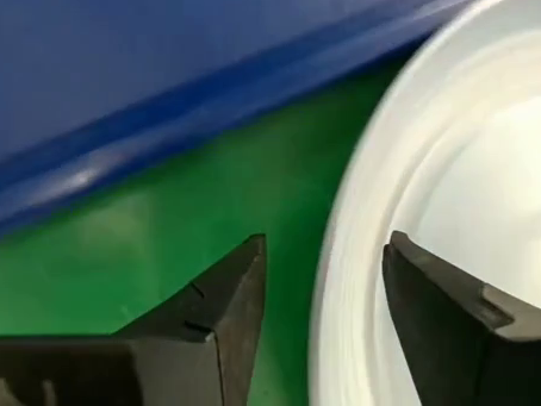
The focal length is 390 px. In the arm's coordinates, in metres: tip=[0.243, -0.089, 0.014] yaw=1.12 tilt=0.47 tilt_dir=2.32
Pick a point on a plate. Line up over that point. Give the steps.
Plate: pixel (515, 163)
Spot straight below the gripper: (335, 254)
Offset right in the picture ≈ 0.073 m
Offset up in the picture ≈ 0.031 m
Picture right, in the arm's axes = (cos(yaw), sin(yaw)) = (cos(1.12), sin(1.12)) = (0.436, 0.900)
Picture up, in the arm's axes = (-sin(yaw), cos(yaw)) = (-0.900, 0.436)
Move = offset right · picture right + offset up · picture up = 0.073 · (0.436, 0.900) + 0.031 · (-0.900, 0.436) = (0.004, 0.079) m
Goal = tip + move = (0.243, -0.089) + (0.004, 0.079) = (0.247, -0.010) m
Distance to move = √(0.004² + 0.079²) = 0.079 m
Lined up before moving (within 0.02 m)? 0.079 ≥ 0.02, so no
